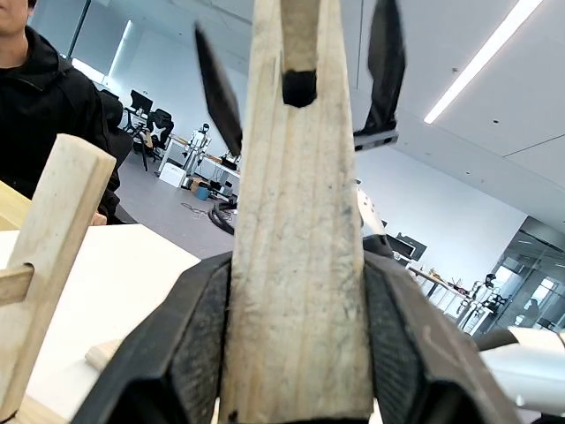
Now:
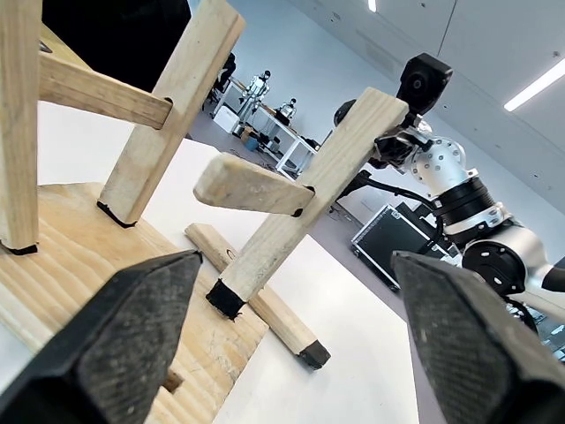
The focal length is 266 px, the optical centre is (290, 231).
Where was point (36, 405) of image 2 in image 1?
on the gripper
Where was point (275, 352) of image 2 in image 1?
out of view
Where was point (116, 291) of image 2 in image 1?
on the gripper
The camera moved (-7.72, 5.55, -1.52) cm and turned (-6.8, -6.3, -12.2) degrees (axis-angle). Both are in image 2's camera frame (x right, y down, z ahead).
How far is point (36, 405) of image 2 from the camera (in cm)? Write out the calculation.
In image 1: it moves with the camera, so can't triangulate
Estimated depth ~ 4.4 cm
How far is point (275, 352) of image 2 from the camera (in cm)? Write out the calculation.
In image 1: out of view, so can't triangulate
Estimated depth ~ 29.6 cm
